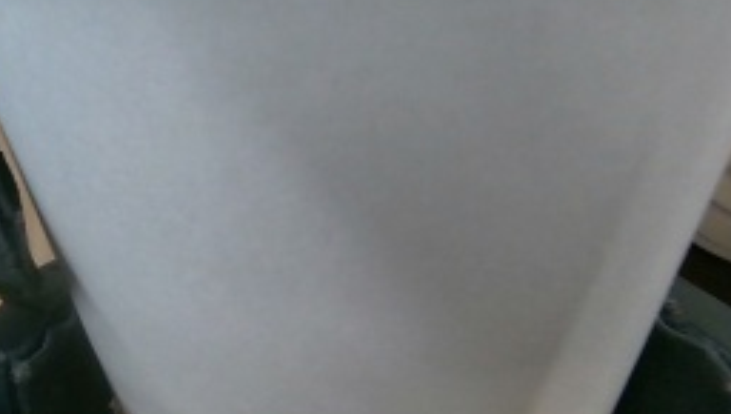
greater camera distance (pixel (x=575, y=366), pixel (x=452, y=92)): pixel (x=575, y=366)
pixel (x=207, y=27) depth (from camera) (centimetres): 4.0
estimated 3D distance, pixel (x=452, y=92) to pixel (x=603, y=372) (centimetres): 4.0
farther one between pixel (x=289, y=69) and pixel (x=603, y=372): pixel (x=603, y=372)
